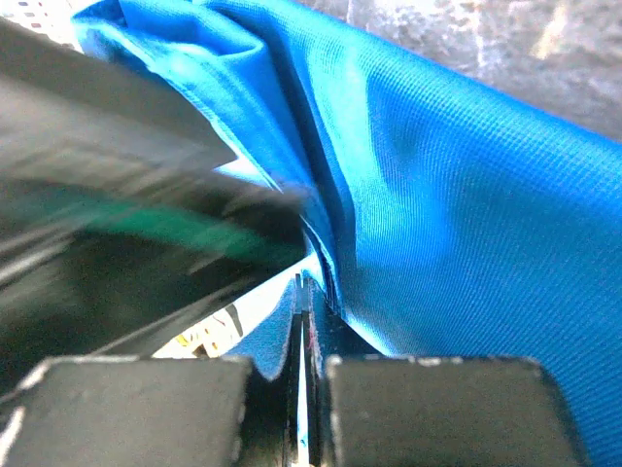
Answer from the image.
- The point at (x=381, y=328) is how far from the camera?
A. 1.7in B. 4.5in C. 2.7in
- B
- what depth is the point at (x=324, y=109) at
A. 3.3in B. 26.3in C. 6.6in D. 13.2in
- A
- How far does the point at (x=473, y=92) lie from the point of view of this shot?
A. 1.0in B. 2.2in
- B
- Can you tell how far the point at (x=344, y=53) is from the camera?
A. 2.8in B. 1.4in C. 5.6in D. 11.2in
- A
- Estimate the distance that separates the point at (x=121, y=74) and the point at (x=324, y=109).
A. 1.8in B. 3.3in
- A
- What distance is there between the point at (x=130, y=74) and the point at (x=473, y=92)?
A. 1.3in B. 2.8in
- B
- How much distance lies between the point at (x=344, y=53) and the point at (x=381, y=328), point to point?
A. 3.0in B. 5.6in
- A
